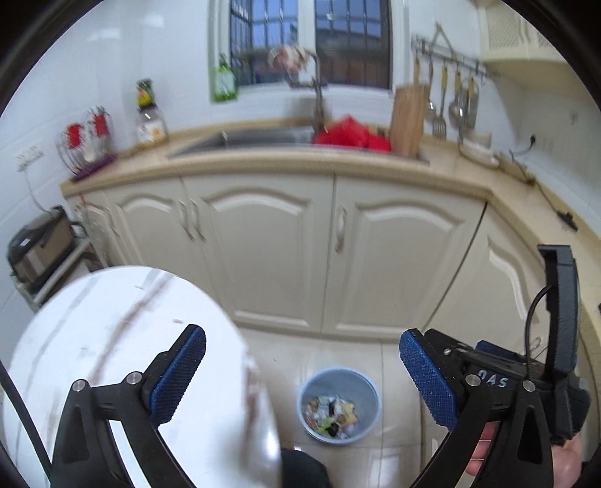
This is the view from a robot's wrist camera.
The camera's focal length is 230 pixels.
From the camera, how far is the spot at <381, 78>? Round it.
Answer: Around 82 centimeters
I'd like to know the distance between the spot at <411, 443> and the spot at <230, 408>. Round it.
Answer: Around 92 centimeters
Distance of the spot at <230, 408> from the lens? Round it.
Answer: Around 18 centimeters
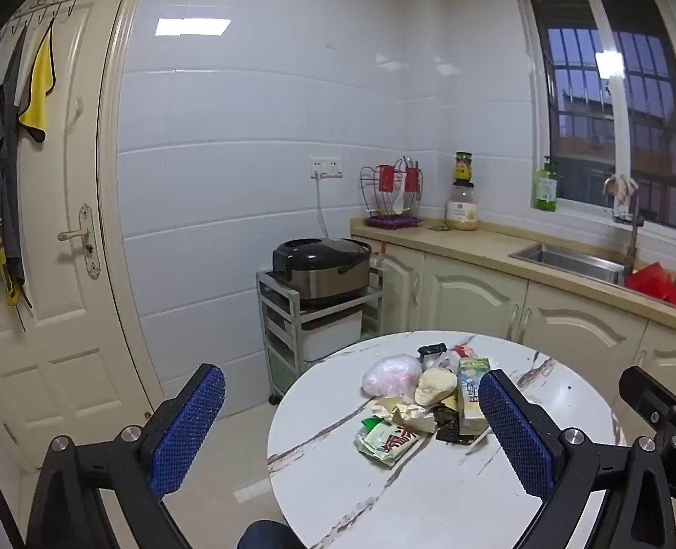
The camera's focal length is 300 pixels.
From the camera, how far is the spot at <466, 86>? Round it.
Answer: Around 141 centimeters
I'd like to know the distance between the spot at <393, 319> and the spot at <364, 169>. Round it.
Answer: Around 74 centimeters
Distance of the spot at <286, 358> from the lens? Round it.
Answer: Around 125 centimeters
